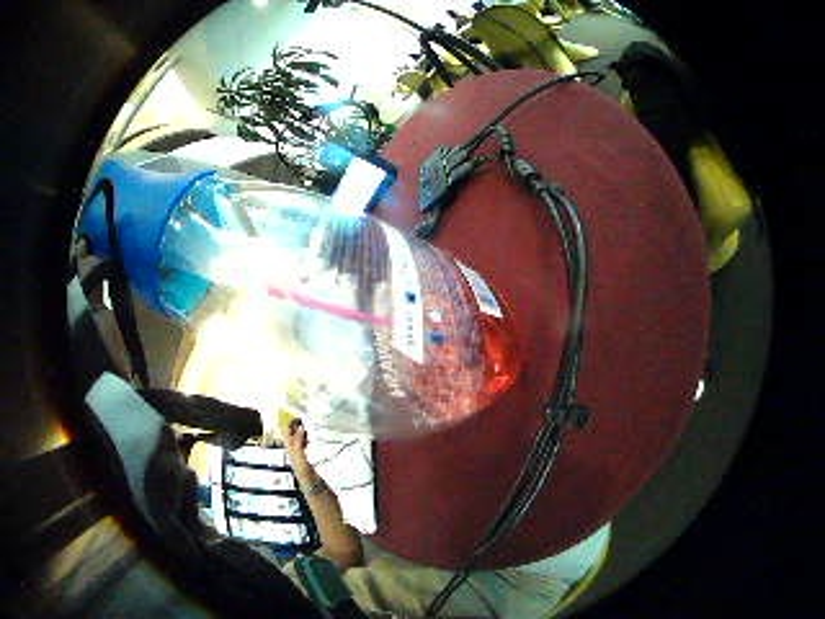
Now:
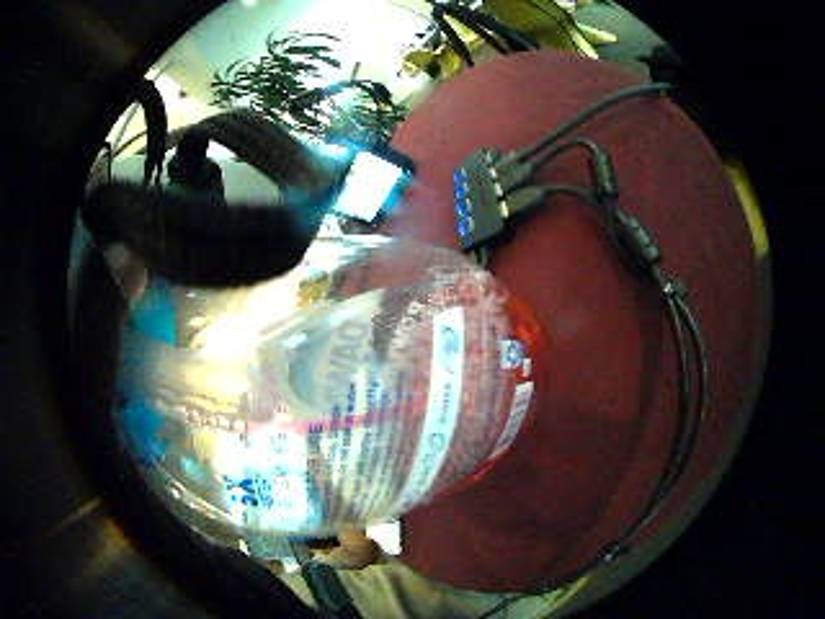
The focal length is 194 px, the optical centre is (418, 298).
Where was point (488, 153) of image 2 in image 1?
[444, 149]
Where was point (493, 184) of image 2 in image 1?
[442, 166]
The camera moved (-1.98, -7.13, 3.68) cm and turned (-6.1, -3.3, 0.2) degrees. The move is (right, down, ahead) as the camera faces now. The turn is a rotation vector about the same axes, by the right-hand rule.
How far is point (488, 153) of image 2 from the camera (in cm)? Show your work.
In image 1: (444, 149)
Lens distortion: too large to triangulate
Estimated depth ≈ 12.8 cm
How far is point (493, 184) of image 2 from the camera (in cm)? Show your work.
In image 1: (442, 166)
Lens distortion: too large to triangulate
Estimated depth ≈ 12.0 cm
